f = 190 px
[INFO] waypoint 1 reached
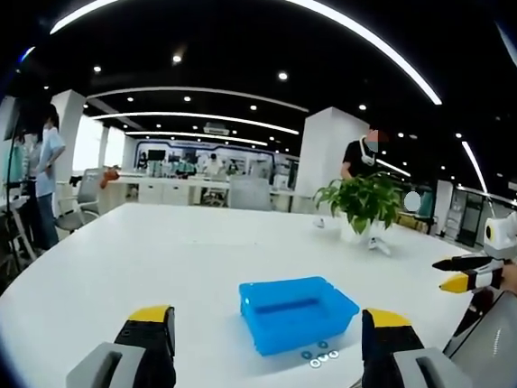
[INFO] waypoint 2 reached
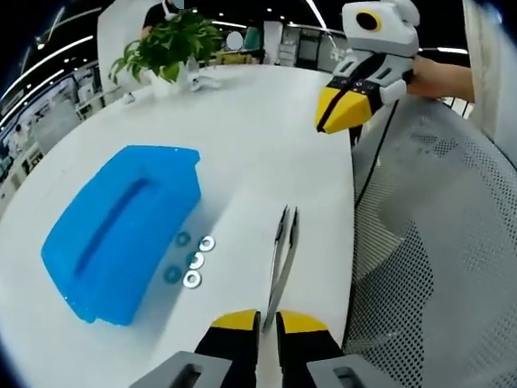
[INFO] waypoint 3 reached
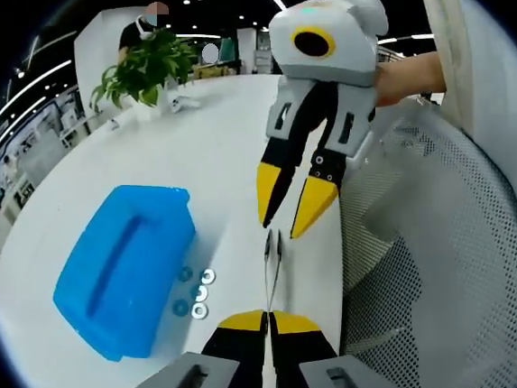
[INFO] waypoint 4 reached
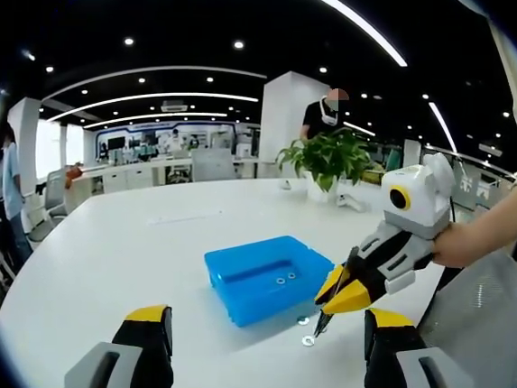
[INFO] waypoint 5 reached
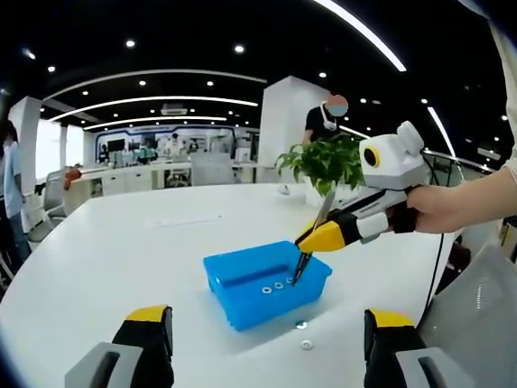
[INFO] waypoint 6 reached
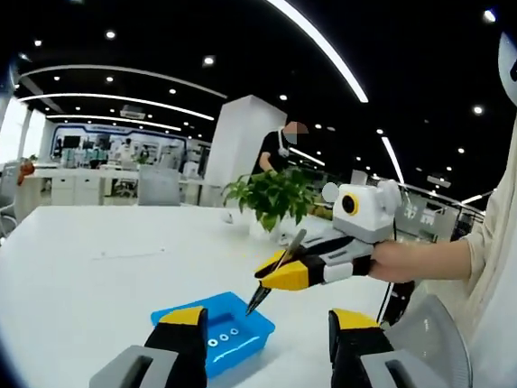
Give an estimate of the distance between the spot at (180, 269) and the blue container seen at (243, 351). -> About 31.1 cm
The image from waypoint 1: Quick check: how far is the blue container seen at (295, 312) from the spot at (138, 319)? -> About 29.2 cm
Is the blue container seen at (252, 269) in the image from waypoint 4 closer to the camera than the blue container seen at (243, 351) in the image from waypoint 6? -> No
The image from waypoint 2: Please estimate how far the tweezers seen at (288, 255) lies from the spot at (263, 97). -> About 48.5 cm
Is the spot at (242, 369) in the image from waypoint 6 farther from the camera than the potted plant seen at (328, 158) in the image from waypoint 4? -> No
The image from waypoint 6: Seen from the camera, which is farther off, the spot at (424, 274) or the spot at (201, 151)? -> The spot at (201, 151)
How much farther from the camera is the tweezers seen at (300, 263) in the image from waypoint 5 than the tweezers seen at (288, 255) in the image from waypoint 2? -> 4.6 cm
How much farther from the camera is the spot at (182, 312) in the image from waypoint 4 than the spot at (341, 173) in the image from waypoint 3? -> 8.8 cm
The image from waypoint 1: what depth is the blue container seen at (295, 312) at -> About 28.6 cm
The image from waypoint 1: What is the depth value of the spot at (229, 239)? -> About 64.4 cm
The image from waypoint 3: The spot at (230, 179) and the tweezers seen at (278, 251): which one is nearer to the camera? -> The tweezers seen at (278, 251)
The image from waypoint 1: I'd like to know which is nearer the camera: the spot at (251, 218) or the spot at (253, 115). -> The spot at (251, 218)
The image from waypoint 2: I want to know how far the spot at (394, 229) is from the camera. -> About 16.8 cm
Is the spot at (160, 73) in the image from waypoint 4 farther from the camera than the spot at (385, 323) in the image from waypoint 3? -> Yes
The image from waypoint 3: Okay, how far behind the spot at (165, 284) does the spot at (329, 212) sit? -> About 7.7 cm
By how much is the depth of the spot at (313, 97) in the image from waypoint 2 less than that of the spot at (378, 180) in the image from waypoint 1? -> 13.3 cm
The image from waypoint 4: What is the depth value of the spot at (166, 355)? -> About 5.5 cm
